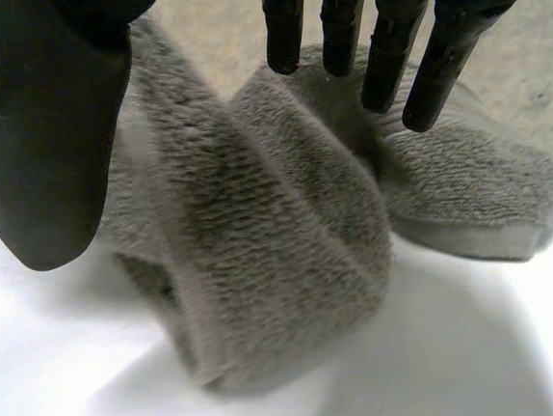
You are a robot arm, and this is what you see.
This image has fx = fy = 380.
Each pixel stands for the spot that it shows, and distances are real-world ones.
[request] Give me the direct distance from point (527, 67) to point (534, 124). A rough figure will do.
[reply] approximately 8 cm
[request] depth of point (249, 45)
A rough figure will do.
[reply] approximately 70 cm
[request] Checking: how far is point (371, 18) from my camera right now? A rough figure will do.
[reply] approximately 60 cm
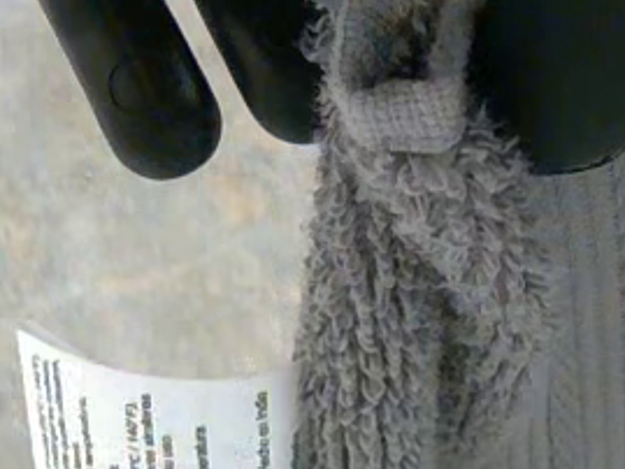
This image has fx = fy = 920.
[request] Give me the direct distance from point (256, 161) to point (217, 224). A rough figure will do.
[reply] approximately 5 cm
[request] depth of point (17, 460)
A rough figure will do.
[reply] approximately 71 cm
[request] Checking: how far is point (52, 291) from my camera right now? A rough figure will do.
[reply] approximately 69 cm
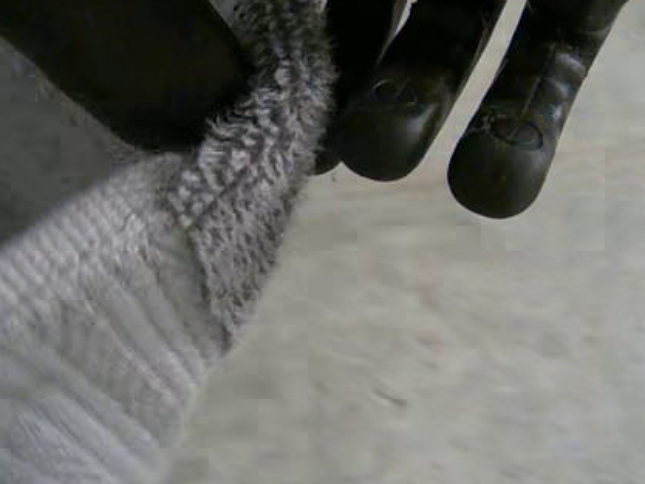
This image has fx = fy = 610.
[request] Give me the direct distance from point (382, 361) to point (582, 299). A rough figure will do.
[reply] approximately 21 cm
[request] depth of point (382, 361)
A rough figure will do.
[reply] approximately 54 cm
[request] Checking: how far is point (379, 376) from my camera right now? A rough figure will do.
[reply] approximately 54 cm
